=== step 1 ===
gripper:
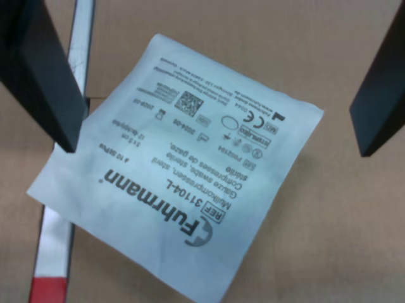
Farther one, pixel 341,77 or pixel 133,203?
Pixel 341,77, it's more distant.
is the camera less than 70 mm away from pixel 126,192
no
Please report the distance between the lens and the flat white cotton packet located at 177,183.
I'd say 131 mm.
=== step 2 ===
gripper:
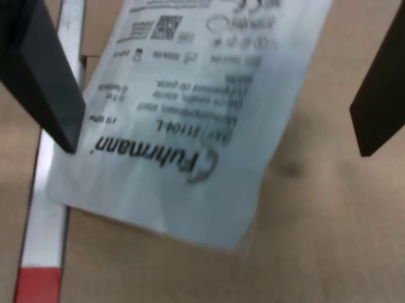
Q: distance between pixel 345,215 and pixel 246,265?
38 mm or so.
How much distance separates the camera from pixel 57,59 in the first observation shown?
99 mm from the camera.
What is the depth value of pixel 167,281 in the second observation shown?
Its depth is about 113 mm.
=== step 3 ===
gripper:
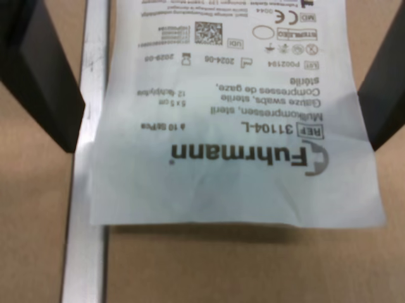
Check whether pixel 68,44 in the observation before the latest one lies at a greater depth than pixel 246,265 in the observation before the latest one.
yes
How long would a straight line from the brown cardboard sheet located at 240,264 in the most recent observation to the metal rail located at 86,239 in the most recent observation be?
Approximately 46 mm.
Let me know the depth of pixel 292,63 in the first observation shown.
It's roughly 194 mm from the lens.
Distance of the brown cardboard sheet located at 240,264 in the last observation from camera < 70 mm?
no
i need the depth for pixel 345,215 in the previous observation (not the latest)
Estimated at 128 mm.
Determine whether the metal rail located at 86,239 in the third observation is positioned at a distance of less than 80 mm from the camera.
no
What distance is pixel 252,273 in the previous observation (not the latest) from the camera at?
I'd say 116 mm.
